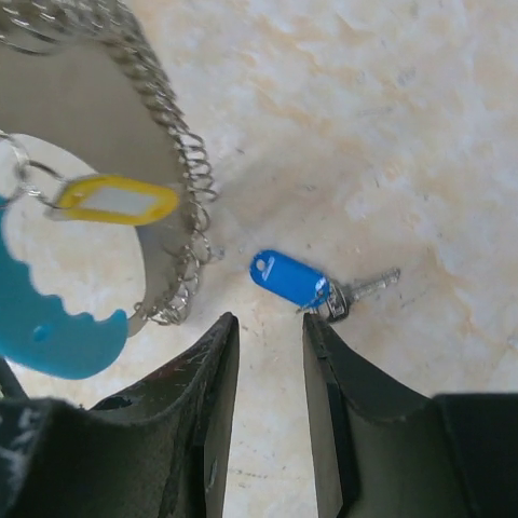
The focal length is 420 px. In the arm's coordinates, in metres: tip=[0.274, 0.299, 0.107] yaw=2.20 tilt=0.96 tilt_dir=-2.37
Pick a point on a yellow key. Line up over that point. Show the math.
Yellow key: pixel (105, 199)
Where the gripper would land: (307, 309)
Offset right in the image ≈ -0.050 m
Offset up in the image ≈ 0.039 m
Image right, in the arm's axes = (cos(yaw), sin(yaw)) = (cos(2.20), sin(2.20)) = (-0.589, 0.808)
Image up, in the arm's axes = (-sin(yaw), cos(yaw)) = (-0.808, -0.589)
Move = offset right × image right + offset up × image up = -0.050 × (-0.589, 0.808) + 0.039 × (-0.808, -0.589) = (-0.002, -0.063) m
Goal = tip + move = (0.274, 0.299) + (-0.002, -0.063) = (0.272, 0.236) m
Length of the move = √((-0.002)² + (-0.063)²) = 0.063 m
Lined up before the move (within 0.02 m)? 0.063 ≥ 0.02, so no
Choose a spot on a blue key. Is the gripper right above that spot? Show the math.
Blue key: pixel (280, 274)
Where the gripper would land: (307, 309)
Offset right in the image ≈ -0.015 m
Offset up in the image ≈ 0.020 m
Image right, in the arm's axes = (cos(yaw), sin(yaw)) = (cos(2.20), sin(2.20)) = (-0.589, 0.808)
Image up, in the arm's axes = (-sin(yaw), cos(yaw)) = (-0.808, -0.589)
Move = offset right × image right + offset up × image up = -0.015 × (-0.589, 0.808) + 0.020 × (-0.808, -0.589) = (-0.007, -0.024) m
Goal = tip + move = (0.274, 0.299) + (-0.007, -0.024) = (0.267, 0.275) m
Length of the move = √((-0.007)² + (-0.024)²) = 0.025 m
Lined up (within 0.02 m)? 0.025 ≥ 0.02, so no
